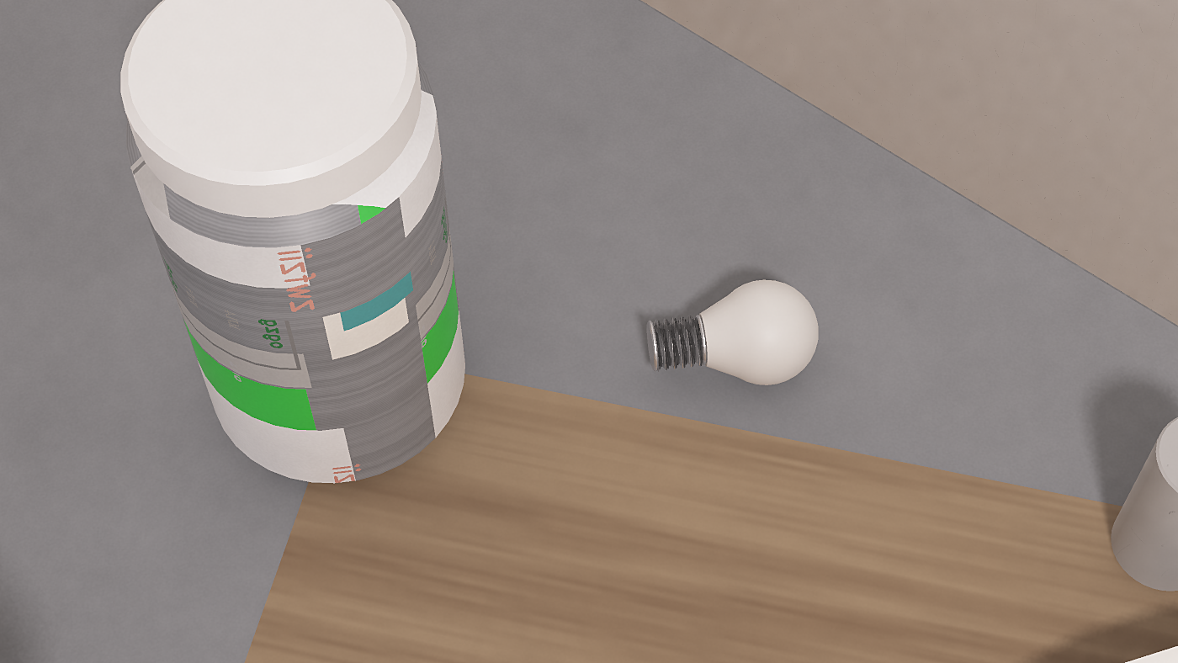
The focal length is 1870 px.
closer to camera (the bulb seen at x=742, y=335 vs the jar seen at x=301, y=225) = the jar
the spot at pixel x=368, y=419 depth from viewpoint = 457 mm
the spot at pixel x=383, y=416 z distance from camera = 459 mm
